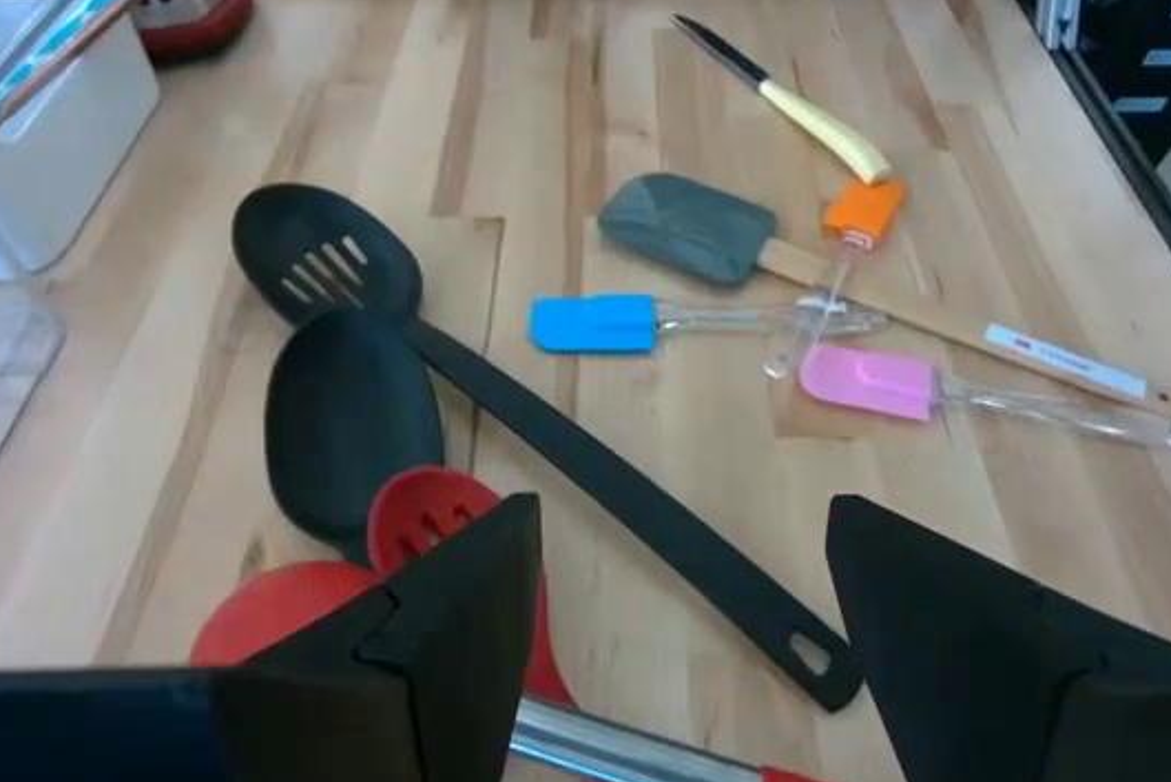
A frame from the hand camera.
(1) If the arm on the image's right takes whichever of the two is further right, which does it take, the blue scraper at (596, 322) or the black ladle?
Solution: The blue scraper
(2) If we keep only the pixel columns to the right of the black ladle's center, is the blue scraper at (596, 322)'s center kept?
Solution: Yes
